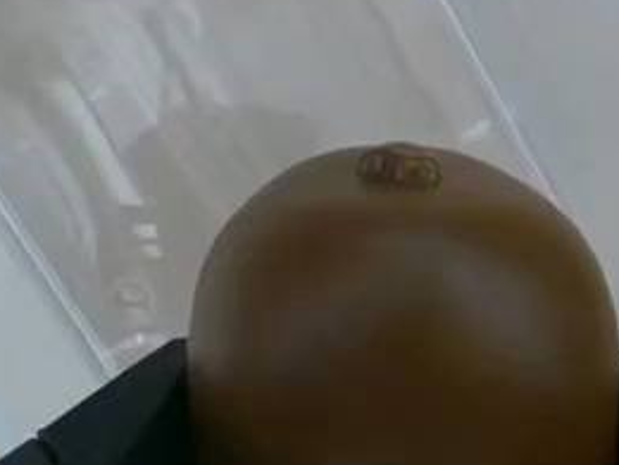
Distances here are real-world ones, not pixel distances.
Compute the norm of the vector from the spot at (567,63) to the spot at (239,103). 8.3 cm
Next: the spot at (329,380) or the spot at (567,63), which is closer to the camera? the spot at (329,380)
Looking from the camera, how much further away is the spot at (239,103) than the spot at (172,442)? 10.5 cm
